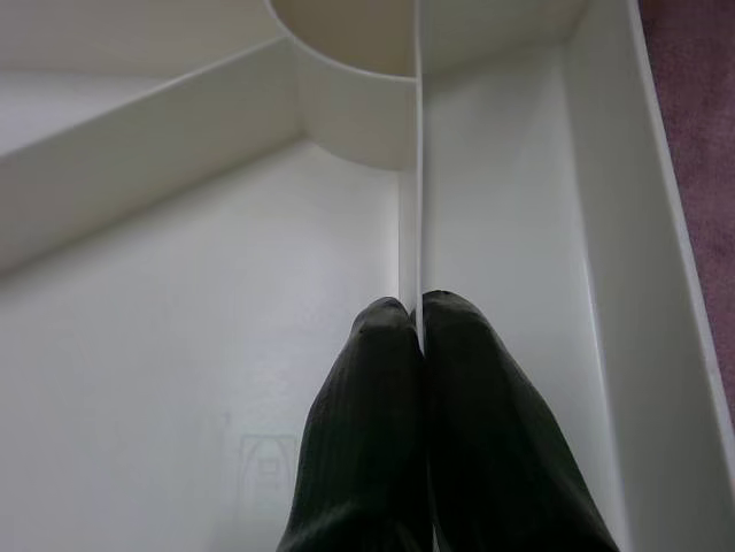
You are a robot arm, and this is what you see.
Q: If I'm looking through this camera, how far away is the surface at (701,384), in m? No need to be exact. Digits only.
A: 0.09
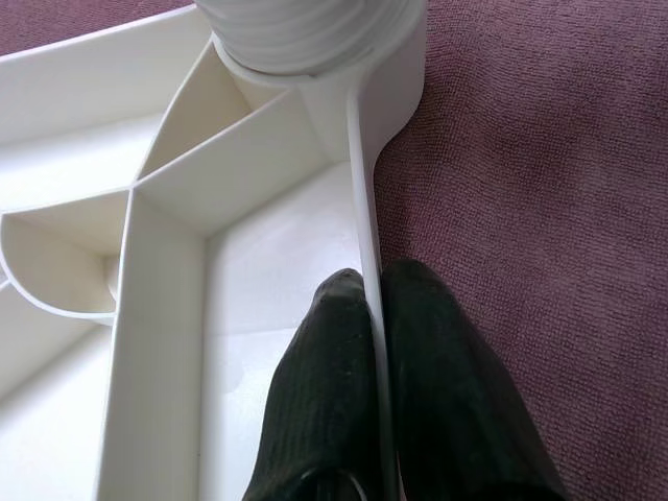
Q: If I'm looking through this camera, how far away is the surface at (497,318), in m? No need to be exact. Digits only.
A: 0.10
